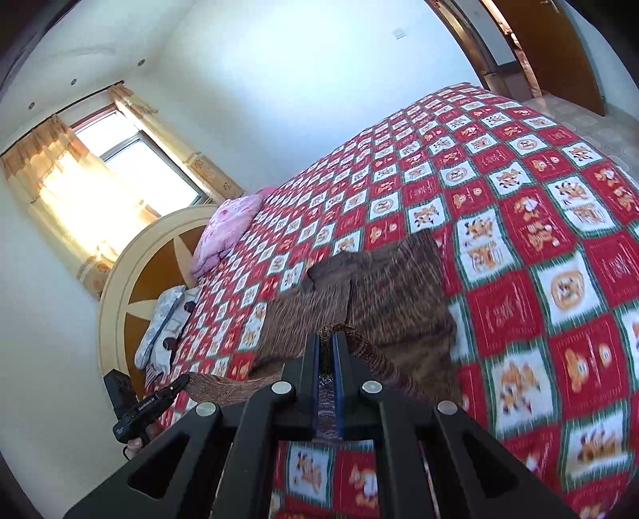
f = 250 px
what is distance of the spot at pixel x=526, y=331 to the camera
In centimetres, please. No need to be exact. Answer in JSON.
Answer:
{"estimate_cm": 19}
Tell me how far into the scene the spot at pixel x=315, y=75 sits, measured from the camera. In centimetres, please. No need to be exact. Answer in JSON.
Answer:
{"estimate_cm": 160}
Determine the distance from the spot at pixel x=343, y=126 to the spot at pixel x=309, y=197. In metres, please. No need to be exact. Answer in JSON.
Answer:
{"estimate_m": 1.41}
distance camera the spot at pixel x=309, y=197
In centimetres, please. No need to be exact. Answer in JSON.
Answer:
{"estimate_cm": 97}
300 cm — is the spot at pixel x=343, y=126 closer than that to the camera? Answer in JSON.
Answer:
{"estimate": true}
